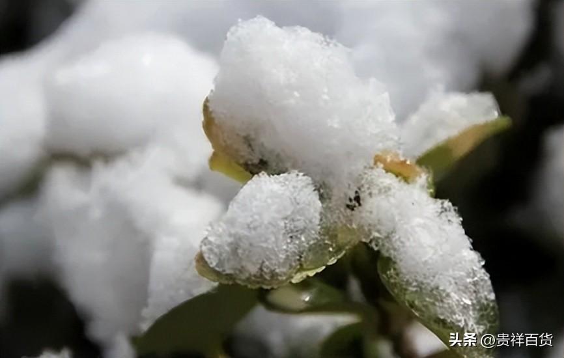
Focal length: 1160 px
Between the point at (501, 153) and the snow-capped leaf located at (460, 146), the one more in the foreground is the snow-capped leaf located at (460, 146).
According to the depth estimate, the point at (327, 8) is 0.168 metres from the camera.
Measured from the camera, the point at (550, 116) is 0.168 metres away.
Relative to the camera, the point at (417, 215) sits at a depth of 0.128 metres.
